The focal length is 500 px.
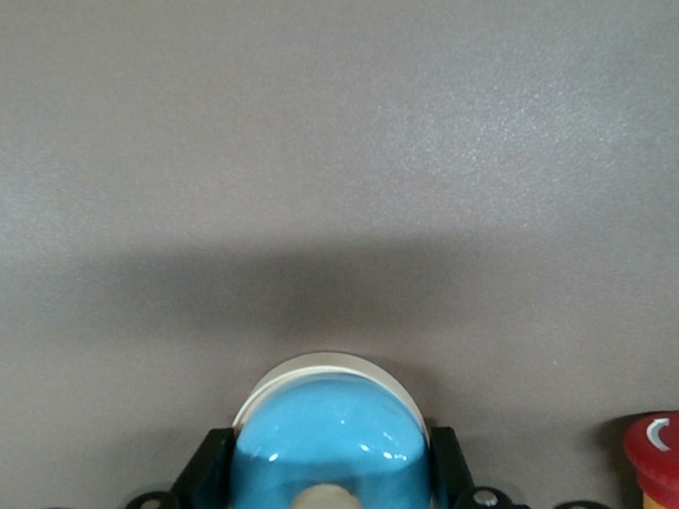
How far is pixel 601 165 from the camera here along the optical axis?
14.2 centimetres

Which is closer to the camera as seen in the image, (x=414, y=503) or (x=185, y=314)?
(x=414, y=503)

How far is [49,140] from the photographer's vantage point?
16.4 centimetres

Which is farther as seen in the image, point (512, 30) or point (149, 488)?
point (149, 488)

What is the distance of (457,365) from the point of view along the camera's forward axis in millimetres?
151

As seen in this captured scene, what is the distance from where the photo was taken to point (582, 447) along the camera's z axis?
0.486 feet

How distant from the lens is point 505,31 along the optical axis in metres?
0.143

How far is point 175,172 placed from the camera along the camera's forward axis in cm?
15.9

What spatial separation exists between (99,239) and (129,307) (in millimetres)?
24

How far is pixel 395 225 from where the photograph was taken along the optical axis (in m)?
0.151

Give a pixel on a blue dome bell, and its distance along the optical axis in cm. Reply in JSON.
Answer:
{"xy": [331, 465], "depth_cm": 12.7}

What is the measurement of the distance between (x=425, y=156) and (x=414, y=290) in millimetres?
40

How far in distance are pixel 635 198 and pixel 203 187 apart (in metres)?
0.129

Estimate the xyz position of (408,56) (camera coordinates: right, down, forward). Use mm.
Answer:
(20, -58, 147)

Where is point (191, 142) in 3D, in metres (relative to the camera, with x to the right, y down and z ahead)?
(-0.045, -0.035, 0.158)

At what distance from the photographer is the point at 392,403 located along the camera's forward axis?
0.456 ft

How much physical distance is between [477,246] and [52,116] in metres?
0.139
